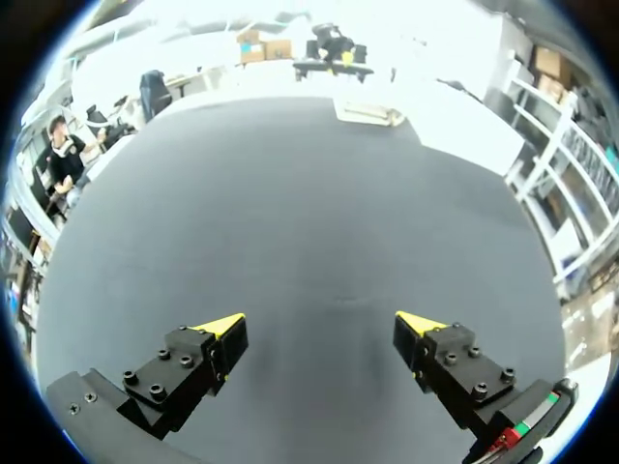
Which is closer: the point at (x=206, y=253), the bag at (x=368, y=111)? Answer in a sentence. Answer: The closer one is the point at (x=206, y=253).
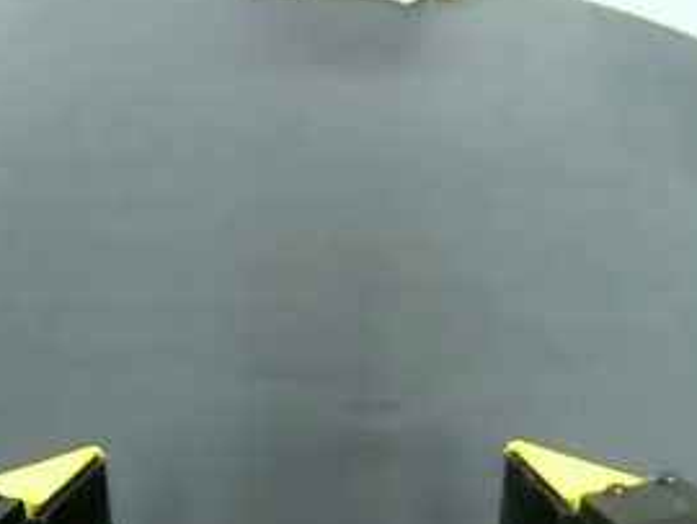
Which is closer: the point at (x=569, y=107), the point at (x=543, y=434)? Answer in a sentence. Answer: The closer one is the point at (x=543, y=434).
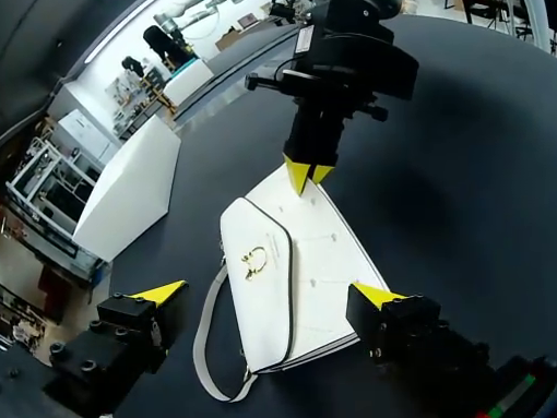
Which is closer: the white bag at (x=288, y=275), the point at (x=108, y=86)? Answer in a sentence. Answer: The closer one is the white bag at (x=288, y=275).
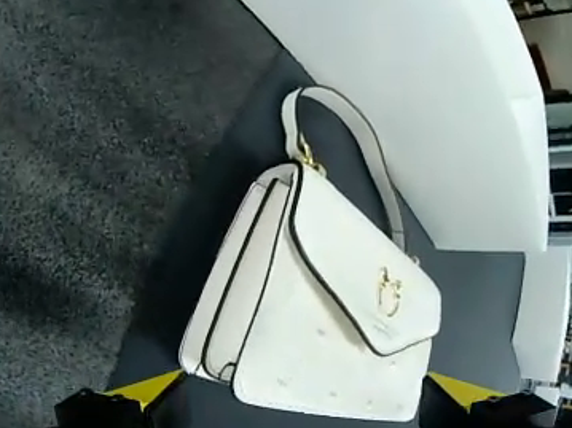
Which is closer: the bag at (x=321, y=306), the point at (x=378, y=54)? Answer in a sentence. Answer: The closer one is the bag at (x=321, y=306).
